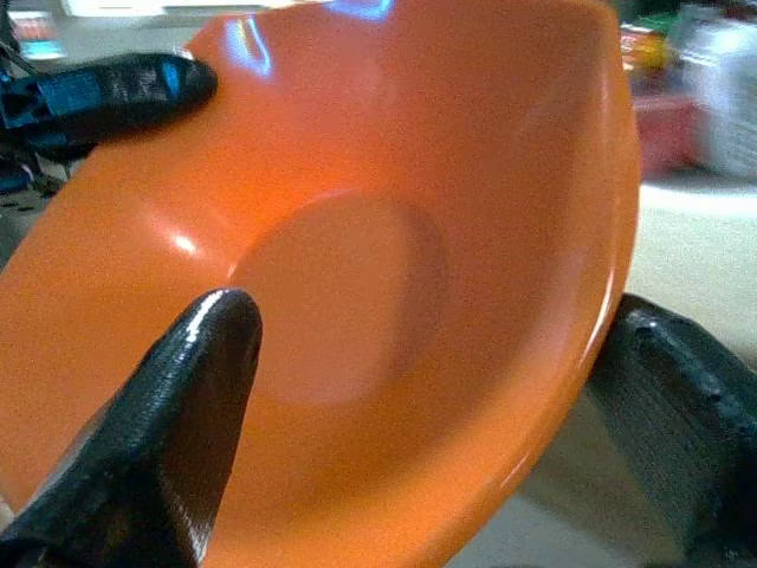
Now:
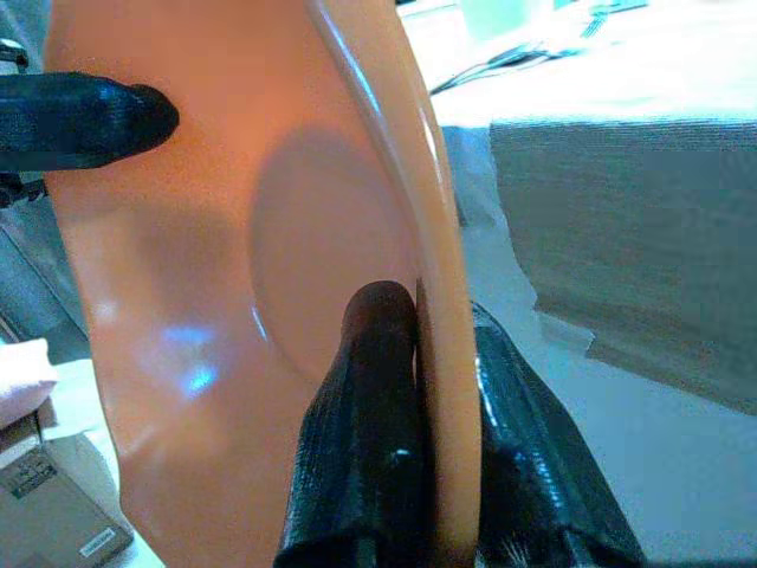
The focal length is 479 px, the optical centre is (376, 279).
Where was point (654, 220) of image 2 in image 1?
hidden
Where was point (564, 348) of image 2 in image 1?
hidden
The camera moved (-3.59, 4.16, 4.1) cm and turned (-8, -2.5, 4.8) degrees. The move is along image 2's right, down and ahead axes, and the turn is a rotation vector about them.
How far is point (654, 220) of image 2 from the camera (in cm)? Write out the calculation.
Same point in image 1: hidden, so can't triangulate
Depth ≈ 25.5 cm
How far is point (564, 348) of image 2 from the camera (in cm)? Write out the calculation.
Same point in image 1: hidden, so can't triangulate
Depth ≈ 36.9 cm
